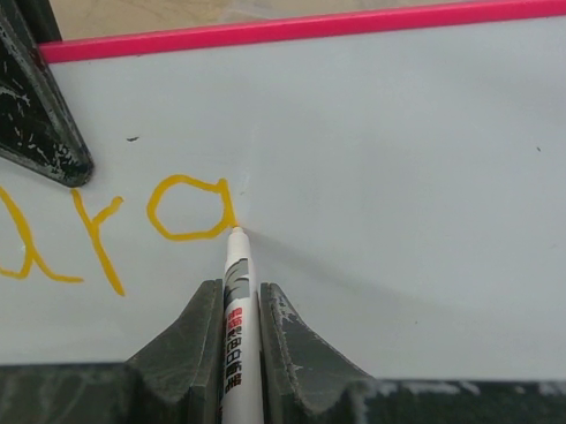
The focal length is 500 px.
### How far from the camera would you say the surface at 285,63 is? Spell it out.
Sixteen centimetres

### Please estimate how far the surface at 160,196 lies from the surface at 556,361. Spell it out.
Nineteen centimetres

### How far would I have to move to get from the surface at 280,120 to the surface at 285,63 in a straight line? Spell it out.
Two centimetres

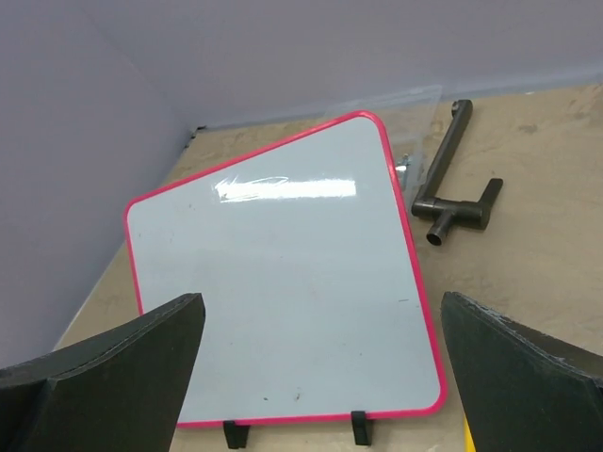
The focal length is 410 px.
### How far from the camera would you say the surface at 167,234 is? Spell it out.
Forty-nine centimetres

### Please estimate how far the surface at 242,228 lies from the surface at 158,260. Spell it out.
Thirteen centimetres

### How far would I have to move to get from the surface at 588,326 to the surface at 504,137 in a straight line? Spell it out.
Twenty-six centimetres

